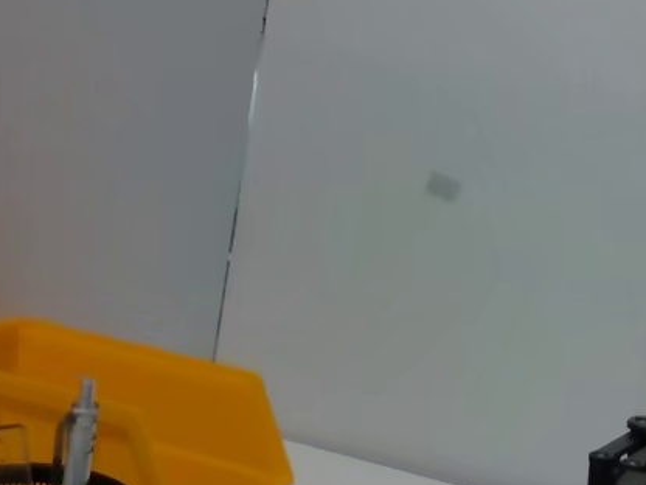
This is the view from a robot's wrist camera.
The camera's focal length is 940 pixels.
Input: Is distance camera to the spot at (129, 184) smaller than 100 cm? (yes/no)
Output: Yes
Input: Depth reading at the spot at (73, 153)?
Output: Approximately 68.0 cm
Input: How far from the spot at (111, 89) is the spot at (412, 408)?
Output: Approximately 38.8 cm
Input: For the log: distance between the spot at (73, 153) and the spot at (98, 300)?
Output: Approximately 12.4 cm
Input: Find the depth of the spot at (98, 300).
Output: Approximately 73.9 cm
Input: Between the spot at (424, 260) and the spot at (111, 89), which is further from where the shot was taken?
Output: The spot at (424, 260)
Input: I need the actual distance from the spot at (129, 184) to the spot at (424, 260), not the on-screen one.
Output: Approximately 27.4 cm
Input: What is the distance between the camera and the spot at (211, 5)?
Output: Approximately 81.7 cm
